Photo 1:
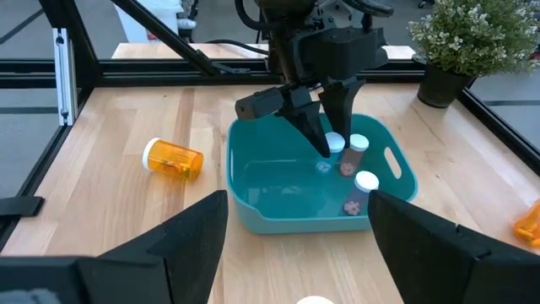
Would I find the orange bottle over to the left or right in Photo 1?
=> left
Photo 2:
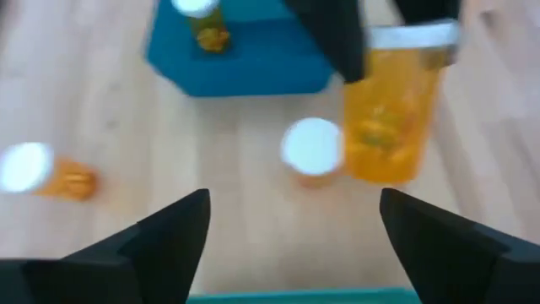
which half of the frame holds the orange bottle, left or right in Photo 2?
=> right
